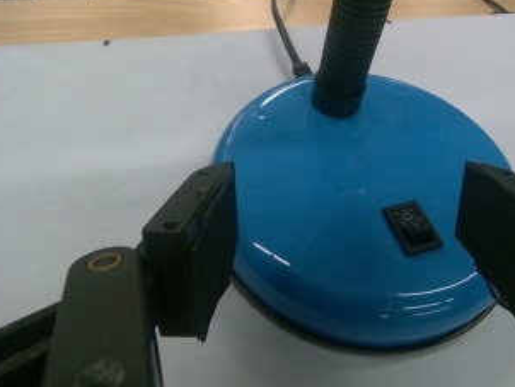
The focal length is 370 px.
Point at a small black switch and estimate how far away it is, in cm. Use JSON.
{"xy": [415, 231], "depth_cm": 13.5}
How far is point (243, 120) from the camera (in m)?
0.168
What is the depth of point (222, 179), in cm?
9.0
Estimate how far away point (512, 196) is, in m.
0.083
